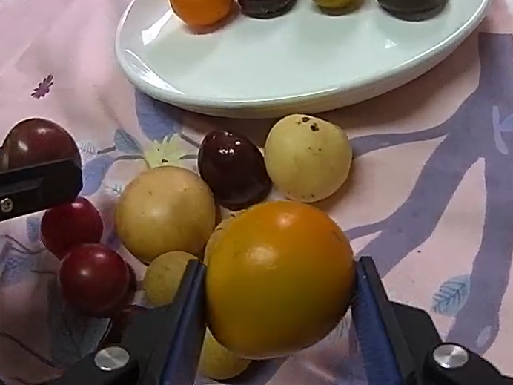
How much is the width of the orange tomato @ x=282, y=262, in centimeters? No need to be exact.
4 cm
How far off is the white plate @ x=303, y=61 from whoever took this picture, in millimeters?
270 mm
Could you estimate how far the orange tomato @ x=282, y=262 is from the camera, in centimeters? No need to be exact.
10 cm
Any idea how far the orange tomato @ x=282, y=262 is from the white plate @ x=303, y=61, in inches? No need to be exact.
7 in
